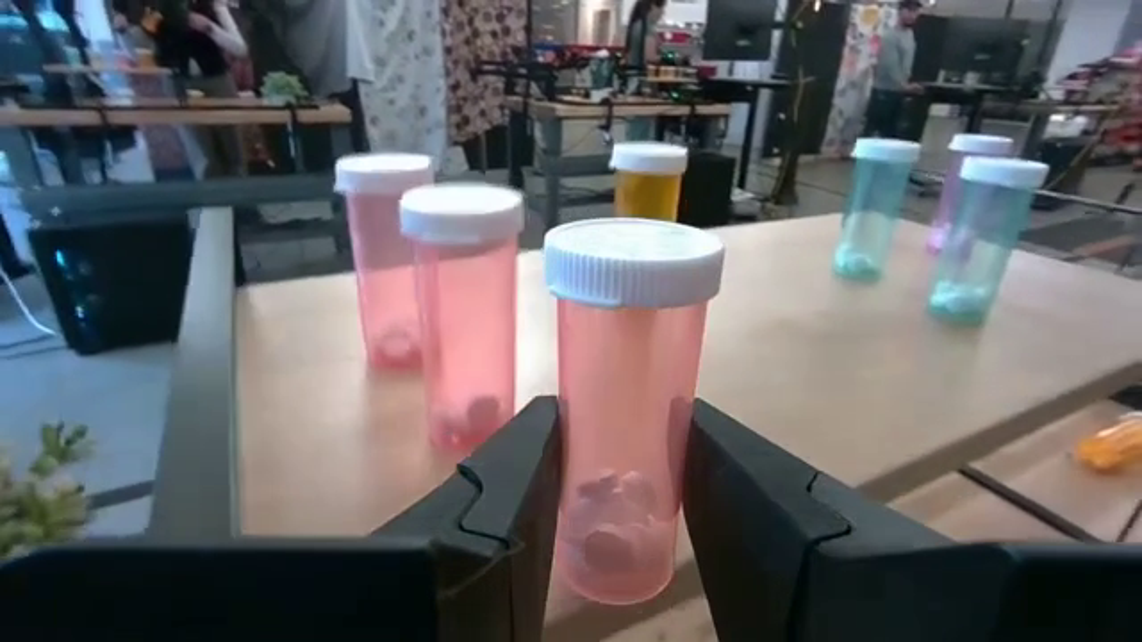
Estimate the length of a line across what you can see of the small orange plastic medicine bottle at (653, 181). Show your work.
Real size ≈ 2.3 cm
Edge pixels: (616, 181), (680, 181)
Size in the image = 680 - 616 = 64 px
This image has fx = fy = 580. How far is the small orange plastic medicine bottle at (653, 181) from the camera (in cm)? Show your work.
Distance = focal length * real size / size in the image = 580 * 2.3 / 64 = 20.8 cm
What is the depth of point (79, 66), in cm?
213.5
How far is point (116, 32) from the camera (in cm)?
232.7
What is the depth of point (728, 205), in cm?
333.6
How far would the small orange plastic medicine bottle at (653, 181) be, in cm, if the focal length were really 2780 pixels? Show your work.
Distance = focal length * real size / size in the image = 2780 * 2.3 / 64 = 99.9 cm
